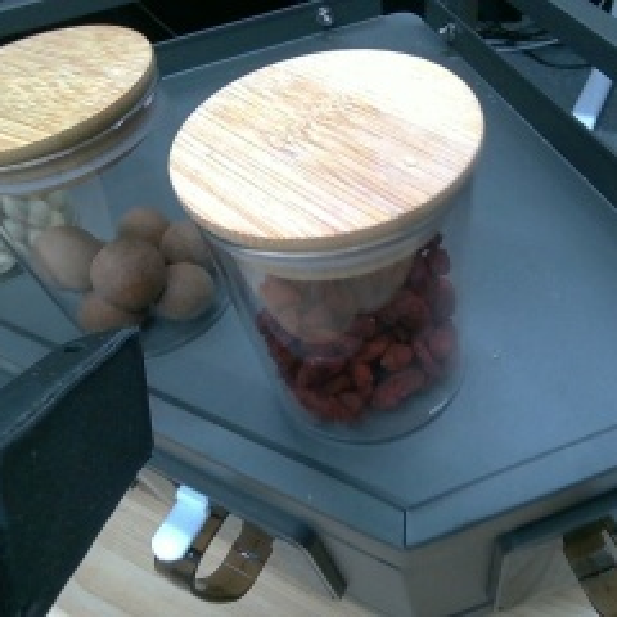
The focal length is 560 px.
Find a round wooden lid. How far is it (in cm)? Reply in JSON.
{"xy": [325, 152], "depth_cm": 11.5}
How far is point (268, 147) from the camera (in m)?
0.118
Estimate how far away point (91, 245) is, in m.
0.158
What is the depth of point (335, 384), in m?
0.142
